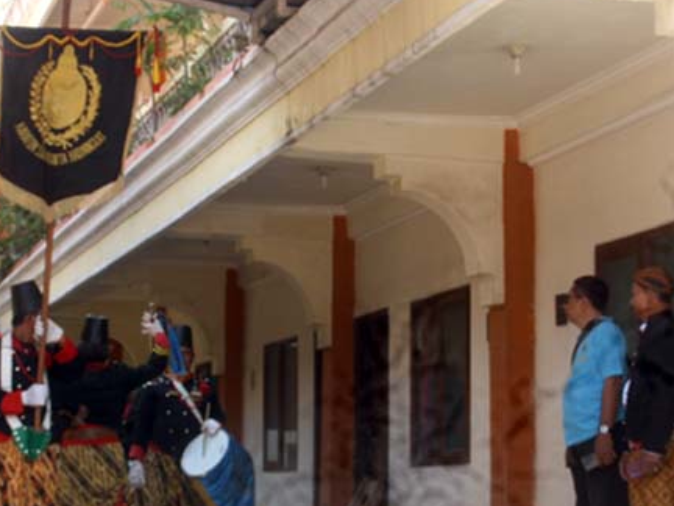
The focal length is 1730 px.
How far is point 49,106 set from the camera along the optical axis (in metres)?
9.94

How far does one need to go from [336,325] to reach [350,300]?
0.25 meters

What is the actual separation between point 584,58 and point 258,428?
887cm

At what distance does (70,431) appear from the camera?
9.97 m

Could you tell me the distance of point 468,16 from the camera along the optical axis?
797cm

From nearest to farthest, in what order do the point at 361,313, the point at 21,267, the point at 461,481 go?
the point at 461,481 < the point at 361,313 < the point at 21,267

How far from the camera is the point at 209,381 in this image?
12.1 metres

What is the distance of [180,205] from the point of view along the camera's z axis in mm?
13530

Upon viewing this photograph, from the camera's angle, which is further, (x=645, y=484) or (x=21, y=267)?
(x=21, y=267)

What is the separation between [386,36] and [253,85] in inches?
95.0

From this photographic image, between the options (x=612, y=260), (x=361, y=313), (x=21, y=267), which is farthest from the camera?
(x=21, y=267)

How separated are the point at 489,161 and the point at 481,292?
890mm

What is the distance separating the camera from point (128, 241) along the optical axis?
1554 centimetres

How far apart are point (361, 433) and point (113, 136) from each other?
210 inches

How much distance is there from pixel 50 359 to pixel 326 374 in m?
5.96

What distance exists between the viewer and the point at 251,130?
11.7m

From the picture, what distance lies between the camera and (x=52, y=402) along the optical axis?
31.4ft

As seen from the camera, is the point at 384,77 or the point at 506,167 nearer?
the point at 384,77

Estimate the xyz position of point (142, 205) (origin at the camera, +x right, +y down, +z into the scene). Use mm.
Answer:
(-1681, -412, 14962)

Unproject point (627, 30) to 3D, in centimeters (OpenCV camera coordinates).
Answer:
(152, -116, 906)

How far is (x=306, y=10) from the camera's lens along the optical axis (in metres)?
10.2

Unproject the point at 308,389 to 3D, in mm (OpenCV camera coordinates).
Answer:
(-267, 1262, 15987)

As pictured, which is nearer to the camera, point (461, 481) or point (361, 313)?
point (461, 481)
